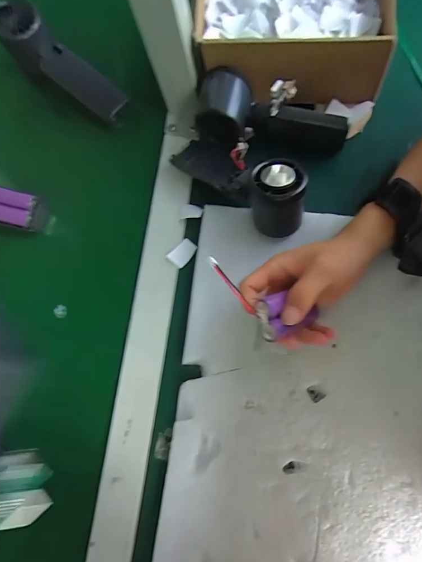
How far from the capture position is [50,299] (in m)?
0.602

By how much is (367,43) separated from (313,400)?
35.8cm

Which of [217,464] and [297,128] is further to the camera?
[297,128]

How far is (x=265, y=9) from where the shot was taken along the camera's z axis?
399 mm

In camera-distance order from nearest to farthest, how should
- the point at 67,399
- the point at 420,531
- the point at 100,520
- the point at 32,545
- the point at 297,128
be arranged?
1. the point at 420,531
2. the point at 100,520
3. the point at 297,128
4. the point at 32,545
5. the point at 67,399

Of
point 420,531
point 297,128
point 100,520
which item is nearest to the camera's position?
point 420,531

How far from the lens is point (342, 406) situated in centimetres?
27.5

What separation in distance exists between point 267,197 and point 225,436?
228 millimetres

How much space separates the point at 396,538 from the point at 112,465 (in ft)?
0.910

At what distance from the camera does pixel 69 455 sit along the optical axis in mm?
566

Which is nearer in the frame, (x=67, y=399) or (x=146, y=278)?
(x=146, y=278)

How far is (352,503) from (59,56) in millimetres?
589

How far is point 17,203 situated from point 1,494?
33.6cm

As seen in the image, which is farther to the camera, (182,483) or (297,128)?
(297,128)

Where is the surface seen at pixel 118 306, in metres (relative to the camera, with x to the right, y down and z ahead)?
(-0.161, 0.061, 0.630)

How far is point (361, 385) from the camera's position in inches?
10.87

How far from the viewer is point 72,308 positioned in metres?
0.614

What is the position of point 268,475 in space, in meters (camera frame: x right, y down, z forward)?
(0.056, 0.188, 0.268)

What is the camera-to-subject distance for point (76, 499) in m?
0.529

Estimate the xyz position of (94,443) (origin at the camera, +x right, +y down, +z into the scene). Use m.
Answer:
(-0.208, 0.312, 0.590)

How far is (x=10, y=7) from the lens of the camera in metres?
0.439

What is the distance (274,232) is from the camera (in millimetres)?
338

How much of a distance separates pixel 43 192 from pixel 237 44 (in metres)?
0.503
